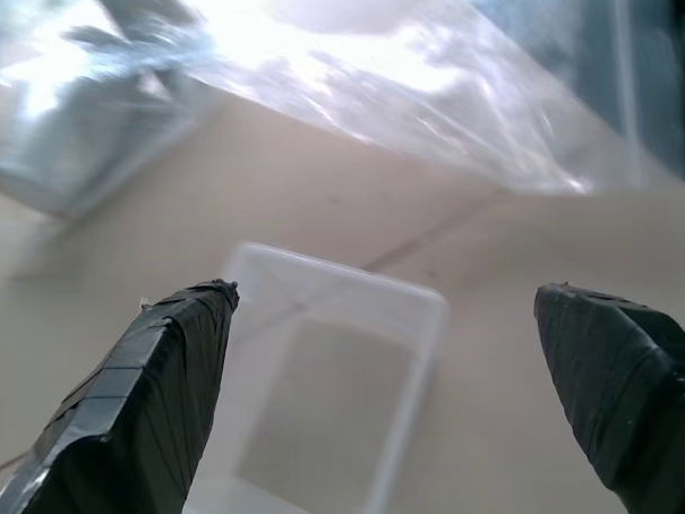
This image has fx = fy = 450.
Measure the straight-line distance from the point at 27,145 to the point at 359,243. [cm] Round it. Don't use digits. -> Eighteen centimetres
how much deeper in the frame is the point at 27,145 than the point at 445,234
[cm] Round it. Don't use digits. -> Three centimetres
How far is the point at 502,180 from where the picture was taken, in cm? Round it. Don't use digits. -> Twenty centimetres
How much distance separates the camera from the point at 417,260, in cm? Round it. Don't use digits. -> Twenty centimetres
how far the point at 441,210 from the point at 362,275
[cm] Round it. Don't use digits. -> Five centimetres
